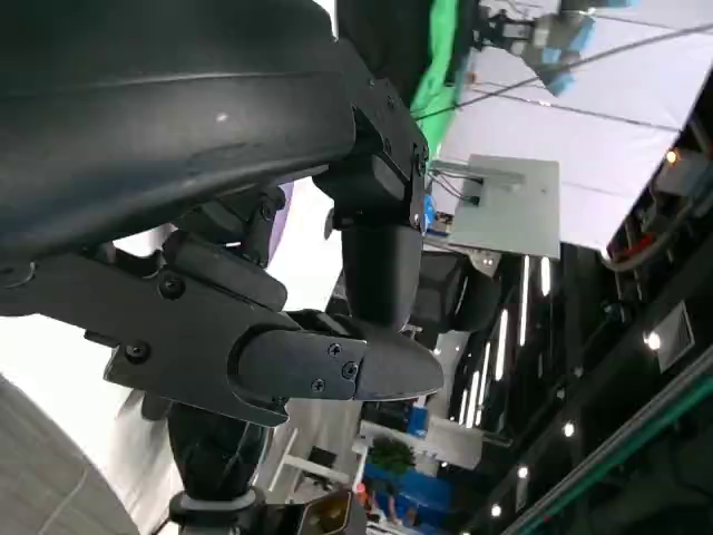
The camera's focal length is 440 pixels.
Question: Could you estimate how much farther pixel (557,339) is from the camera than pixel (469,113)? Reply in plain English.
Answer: My estimate is 2.89 meters.

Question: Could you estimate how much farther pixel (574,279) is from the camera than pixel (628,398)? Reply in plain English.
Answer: My estimate is 1.19 meters.

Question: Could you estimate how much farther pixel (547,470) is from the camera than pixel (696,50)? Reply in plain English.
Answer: My estimate is 2.61 meters.

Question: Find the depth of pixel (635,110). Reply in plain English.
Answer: Maybe 1.97 meters.

